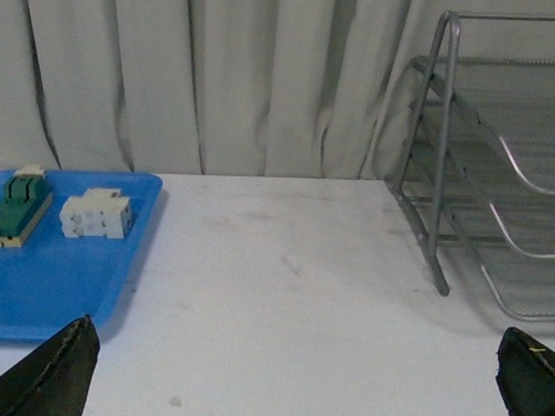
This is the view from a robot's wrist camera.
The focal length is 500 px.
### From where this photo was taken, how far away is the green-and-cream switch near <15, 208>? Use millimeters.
592

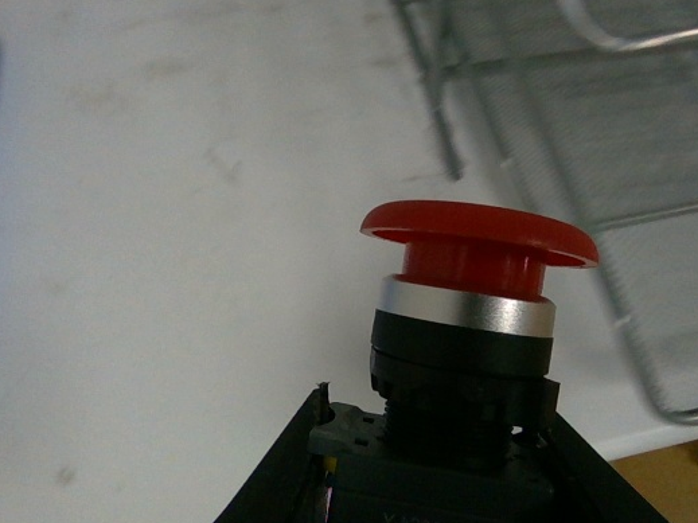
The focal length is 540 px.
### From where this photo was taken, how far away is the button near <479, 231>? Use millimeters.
75

